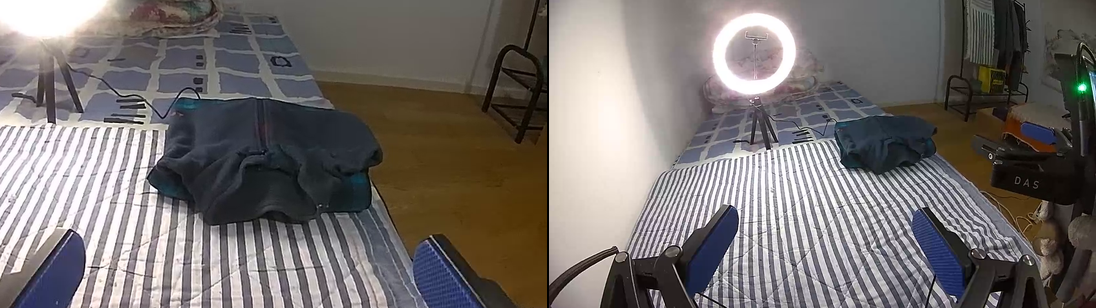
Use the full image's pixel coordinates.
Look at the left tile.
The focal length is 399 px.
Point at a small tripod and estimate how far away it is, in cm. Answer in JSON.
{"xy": [47, 81], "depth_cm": 66.4}
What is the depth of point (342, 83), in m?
1.916
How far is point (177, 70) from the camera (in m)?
0.973
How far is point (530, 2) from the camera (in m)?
1.978
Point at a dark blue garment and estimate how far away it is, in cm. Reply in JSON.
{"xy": [269, 160], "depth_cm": 51.5}
